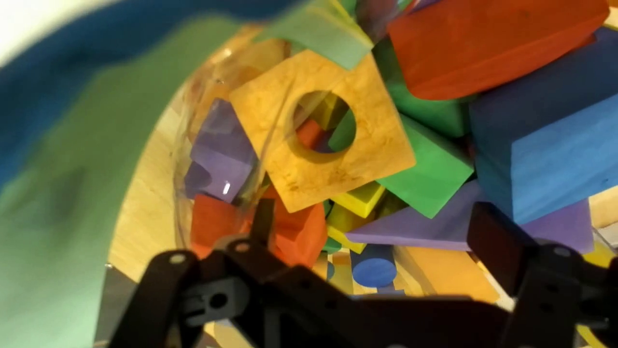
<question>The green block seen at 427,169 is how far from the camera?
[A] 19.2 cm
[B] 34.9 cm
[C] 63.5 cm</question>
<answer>[A]</answer>
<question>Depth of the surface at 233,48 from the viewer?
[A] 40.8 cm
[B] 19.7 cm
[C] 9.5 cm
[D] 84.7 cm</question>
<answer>[B]</answer>
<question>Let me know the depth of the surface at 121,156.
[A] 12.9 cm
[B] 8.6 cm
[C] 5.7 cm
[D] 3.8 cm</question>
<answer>[B]</answer>
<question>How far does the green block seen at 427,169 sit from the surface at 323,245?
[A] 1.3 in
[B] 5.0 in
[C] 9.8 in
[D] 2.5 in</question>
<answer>[B]</answer>
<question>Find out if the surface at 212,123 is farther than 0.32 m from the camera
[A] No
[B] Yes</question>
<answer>[A]</answer>
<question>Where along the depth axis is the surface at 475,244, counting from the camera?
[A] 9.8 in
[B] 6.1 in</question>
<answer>[B]</answer>
